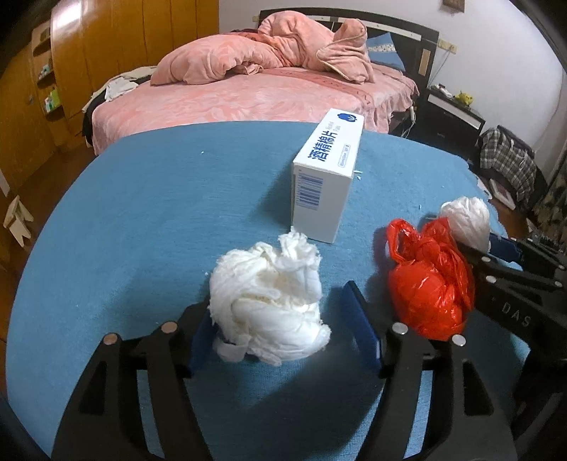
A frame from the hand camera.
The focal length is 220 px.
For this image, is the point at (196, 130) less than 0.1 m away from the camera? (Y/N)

N

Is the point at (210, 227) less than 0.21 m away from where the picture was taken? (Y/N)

Y

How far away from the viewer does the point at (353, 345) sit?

approximately 0.102 m

